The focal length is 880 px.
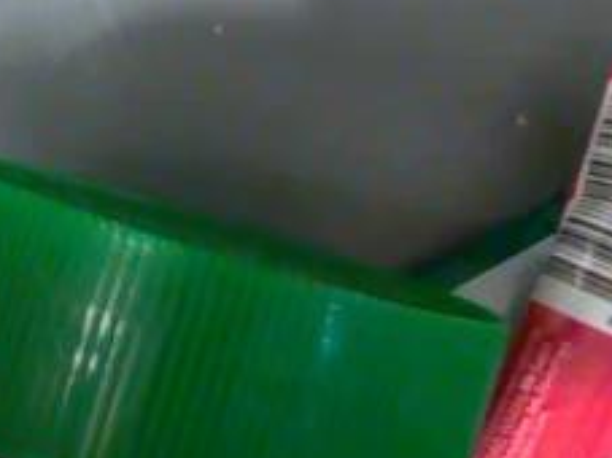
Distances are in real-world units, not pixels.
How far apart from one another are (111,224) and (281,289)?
1.3 cm

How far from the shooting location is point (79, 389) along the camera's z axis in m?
0.064

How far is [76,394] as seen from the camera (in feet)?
0.209

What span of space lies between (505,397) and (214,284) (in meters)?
0.077

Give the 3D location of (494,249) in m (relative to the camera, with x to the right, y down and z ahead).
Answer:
(0.027, 0.003, 0.137)

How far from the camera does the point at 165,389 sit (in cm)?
6.4

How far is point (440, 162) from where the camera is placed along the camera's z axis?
5.39 inches

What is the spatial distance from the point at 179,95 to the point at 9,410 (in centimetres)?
7.3

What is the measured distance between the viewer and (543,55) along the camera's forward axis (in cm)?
13.7

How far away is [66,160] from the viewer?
12.7 cm

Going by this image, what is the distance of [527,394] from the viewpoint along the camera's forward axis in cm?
13.0

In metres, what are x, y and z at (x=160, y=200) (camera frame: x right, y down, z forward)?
(-0.022, -0.004, 0.130)

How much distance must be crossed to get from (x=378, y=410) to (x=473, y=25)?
0.263 ft

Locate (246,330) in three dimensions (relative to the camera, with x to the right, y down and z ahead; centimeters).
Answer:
(-0.5, 0.7, 6.5)

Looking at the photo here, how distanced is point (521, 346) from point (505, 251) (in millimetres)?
14

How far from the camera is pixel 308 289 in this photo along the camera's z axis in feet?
0.217

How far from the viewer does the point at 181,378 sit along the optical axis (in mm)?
64

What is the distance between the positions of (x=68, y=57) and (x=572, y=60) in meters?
0.075
